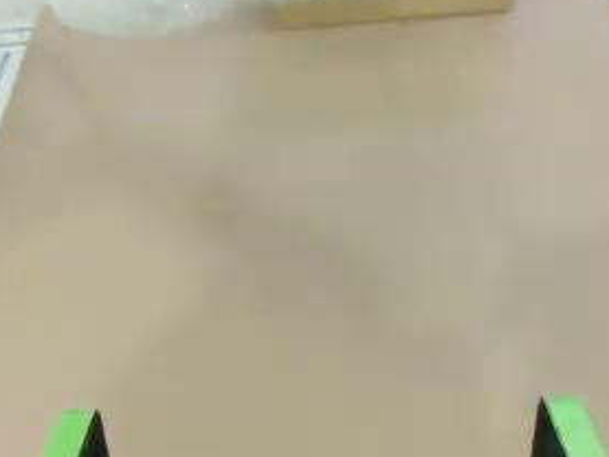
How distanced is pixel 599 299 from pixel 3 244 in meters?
0.46

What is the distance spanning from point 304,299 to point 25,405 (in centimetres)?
21.3

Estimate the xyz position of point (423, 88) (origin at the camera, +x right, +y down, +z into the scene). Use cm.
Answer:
(10.5, -12.3, 69.6)

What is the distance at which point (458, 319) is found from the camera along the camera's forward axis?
555 mm

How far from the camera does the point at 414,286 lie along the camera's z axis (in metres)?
0.57

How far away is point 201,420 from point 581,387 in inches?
10.09

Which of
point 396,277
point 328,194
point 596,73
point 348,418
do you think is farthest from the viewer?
point 596,73

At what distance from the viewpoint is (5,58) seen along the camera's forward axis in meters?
0.97

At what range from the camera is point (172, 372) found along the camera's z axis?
54.5 centimetres

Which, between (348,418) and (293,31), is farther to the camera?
(293,31)

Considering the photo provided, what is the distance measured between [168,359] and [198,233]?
0.359 feet

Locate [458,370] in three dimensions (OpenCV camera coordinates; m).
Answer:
(0.104, 0.096, 0.531)

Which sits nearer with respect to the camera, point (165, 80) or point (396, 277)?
point (396, 277)

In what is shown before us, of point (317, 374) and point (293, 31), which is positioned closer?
point (317, 374)

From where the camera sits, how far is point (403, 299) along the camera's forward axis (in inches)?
22.34

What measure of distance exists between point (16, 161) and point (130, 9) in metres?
0.46

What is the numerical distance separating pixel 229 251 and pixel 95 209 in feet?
0.40

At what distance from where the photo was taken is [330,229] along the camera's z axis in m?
0.61

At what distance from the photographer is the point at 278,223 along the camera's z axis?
61.6 centimetres

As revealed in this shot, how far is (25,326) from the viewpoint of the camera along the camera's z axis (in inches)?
22.60

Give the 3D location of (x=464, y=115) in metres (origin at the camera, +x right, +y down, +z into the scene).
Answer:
(0.137, -0.096, 0.672)

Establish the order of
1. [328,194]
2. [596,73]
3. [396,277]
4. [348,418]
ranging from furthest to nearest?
[596,73] > [328,194] > [396,277] > [348,418]

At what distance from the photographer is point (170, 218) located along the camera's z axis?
625mm
